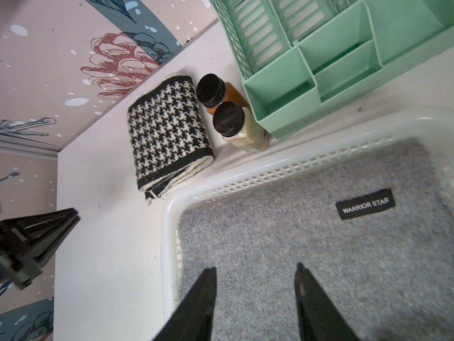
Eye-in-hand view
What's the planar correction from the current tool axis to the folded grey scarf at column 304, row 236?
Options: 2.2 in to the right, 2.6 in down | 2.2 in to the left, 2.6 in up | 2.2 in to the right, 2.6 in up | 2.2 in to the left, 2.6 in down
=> 2.2 in to the right, 2.6 in down
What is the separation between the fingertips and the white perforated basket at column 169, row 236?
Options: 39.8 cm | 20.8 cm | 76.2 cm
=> 20.8 cm
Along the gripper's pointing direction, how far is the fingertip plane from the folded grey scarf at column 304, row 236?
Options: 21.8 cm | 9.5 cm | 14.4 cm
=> 9.5 cm
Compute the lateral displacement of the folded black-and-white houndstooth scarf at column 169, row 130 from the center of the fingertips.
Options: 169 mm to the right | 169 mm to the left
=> 169 mm to the left
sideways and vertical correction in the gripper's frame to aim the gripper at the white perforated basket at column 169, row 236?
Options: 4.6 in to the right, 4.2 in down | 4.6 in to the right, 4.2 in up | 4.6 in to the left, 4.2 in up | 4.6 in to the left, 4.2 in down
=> 4.6 in to the left, 4.2 in down
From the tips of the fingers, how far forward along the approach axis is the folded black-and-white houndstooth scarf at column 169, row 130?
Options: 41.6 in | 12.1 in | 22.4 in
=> 12.1 in
